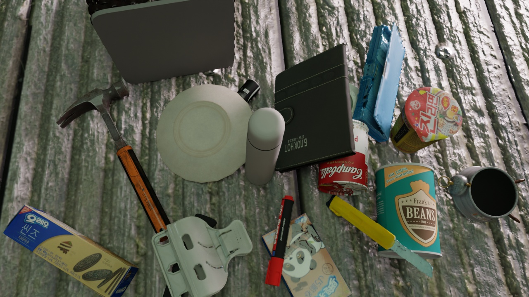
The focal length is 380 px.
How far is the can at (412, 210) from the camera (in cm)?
64.3
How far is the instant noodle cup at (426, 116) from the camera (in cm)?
69.6
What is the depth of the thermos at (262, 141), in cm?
60.0
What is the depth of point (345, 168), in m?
0.635
